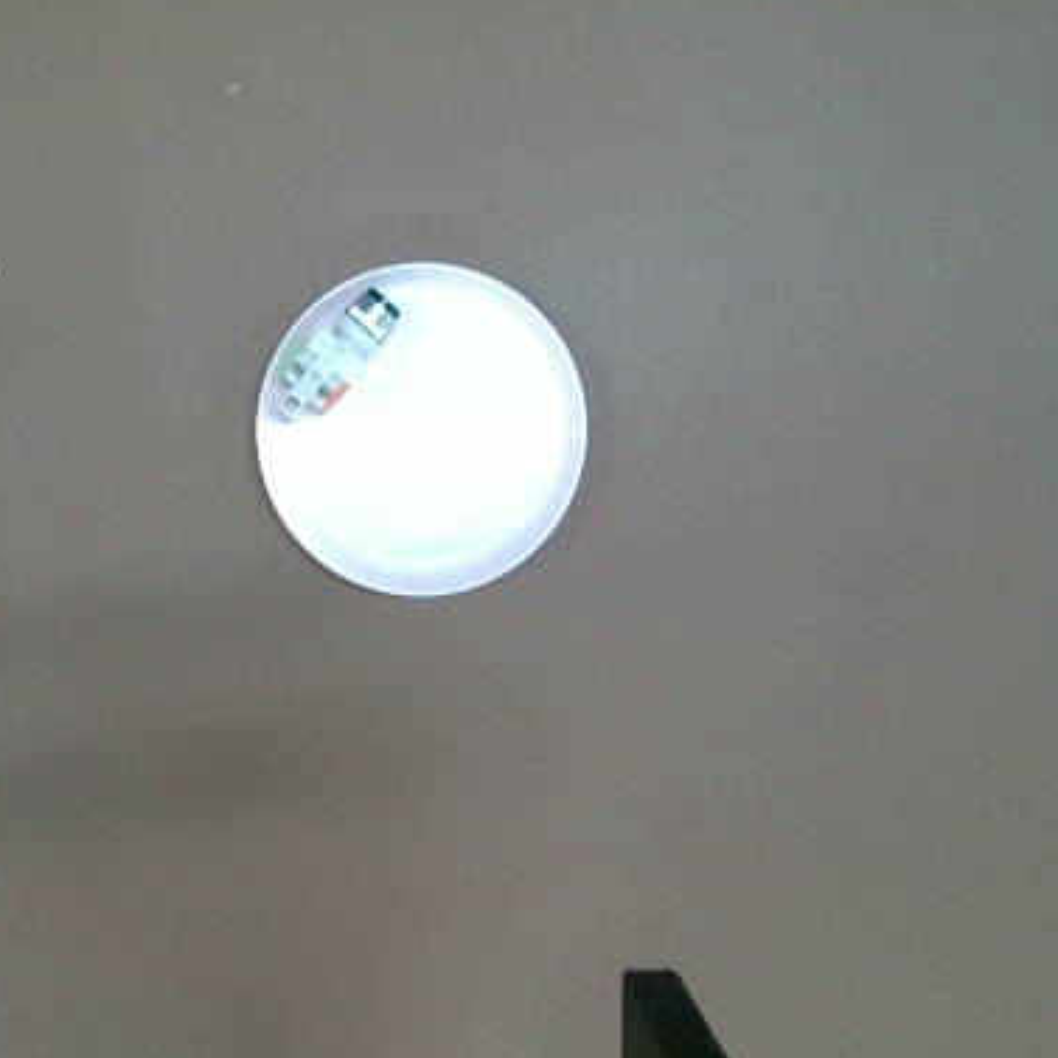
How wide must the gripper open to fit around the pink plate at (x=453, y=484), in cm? 18.4 centimeters
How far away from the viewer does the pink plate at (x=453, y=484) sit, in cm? 62.1 centimeters
